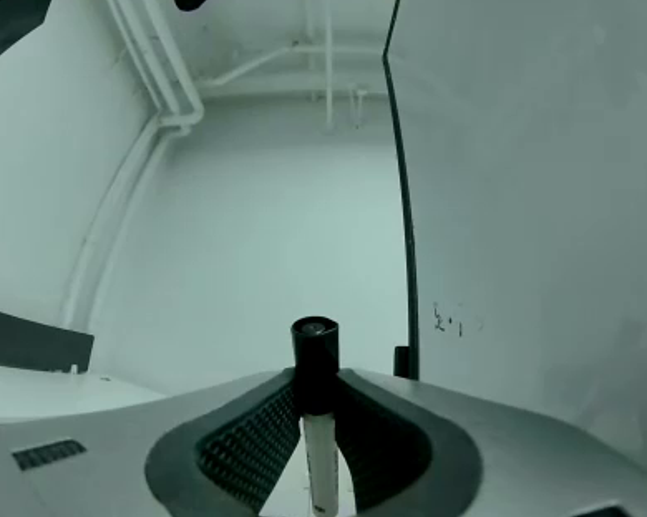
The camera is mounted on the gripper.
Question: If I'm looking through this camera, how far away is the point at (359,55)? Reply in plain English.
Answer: In camera coordinates, the point at (359,55) has a depth of 179 cm.

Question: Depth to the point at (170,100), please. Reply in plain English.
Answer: From the viewpoint of this photo, the point at (170,100) is 169 cm away.

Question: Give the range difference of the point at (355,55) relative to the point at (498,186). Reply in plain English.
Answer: Relative to the camera, the point at (355,55) is deeper than the point at (498,186) by 165 cm.

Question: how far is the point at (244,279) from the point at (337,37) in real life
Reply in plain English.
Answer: Measured in 3D, the distance from the point at (337,37) to the point at (244,279) is 223 cm.

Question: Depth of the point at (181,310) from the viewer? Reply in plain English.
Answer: Seen from the camera, the point at (181,310) lies at a depth of 158 cm.

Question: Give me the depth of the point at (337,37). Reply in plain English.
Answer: From where the picture was taken, the point at (337,37) is about 178 cm away.

